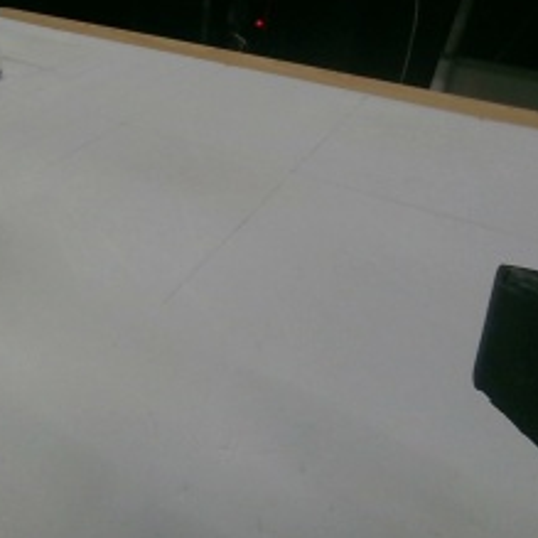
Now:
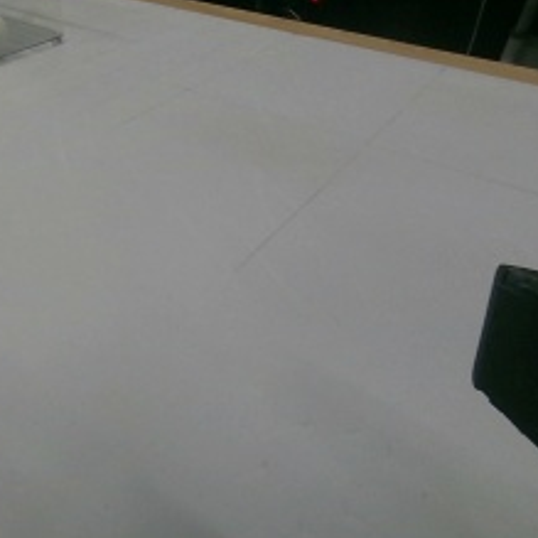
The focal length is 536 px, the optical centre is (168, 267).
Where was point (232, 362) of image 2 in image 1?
[159, 387]
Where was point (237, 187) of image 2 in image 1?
[168, 217]
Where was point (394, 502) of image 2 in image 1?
[306, 511]
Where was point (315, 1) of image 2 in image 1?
[259, 25]
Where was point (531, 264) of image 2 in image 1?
[438, 279]
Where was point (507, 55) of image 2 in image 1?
[438, 76]
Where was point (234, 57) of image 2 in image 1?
[170, 89]
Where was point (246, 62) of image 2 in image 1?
[182, 94]
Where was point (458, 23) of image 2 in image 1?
[392, 46]
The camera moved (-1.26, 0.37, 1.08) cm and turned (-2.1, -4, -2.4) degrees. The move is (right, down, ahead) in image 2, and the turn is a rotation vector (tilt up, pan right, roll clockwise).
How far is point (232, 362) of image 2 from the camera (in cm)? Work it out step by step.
Same point in image 1: (159, 387)
Lens distortion: small
Corrected for the turn = (159, 387) rotated by (2.1, 4, 2.4) degrees = (192, 367)
Disparity in x = 192 - 232 = -40 px
Pixels from centre = 192 - 168 = 24 px
Depth = (focal length * move right - pixels from centre * move ahead) / disparity = (536 * (-1.26) - 24 * 1.08) / (-40) = (-675.36 - 25.92) / (-40) = -701.28 / (-40) = 17.5 cm
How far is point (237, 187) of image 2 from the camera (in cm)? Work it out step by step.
Same point in image 1: (168, 217)
Lens distortion: small
Corrected for the turn = (168, 217) rotated by (2.1, 4, 2.4) degrees = (208, 198)
Disparity in x = 208 - 237 = -29 px
Pixels from centre = 208 - 168 = 40 px
Depth = (focal length * move right - pixels from centre * move ahead) / disparity = (536 * (-1.26) - 40 * 1.08) / (-29) = (-675.36 - 43.2) / (-29) = -718.56 / (-29) = 24.8 cm
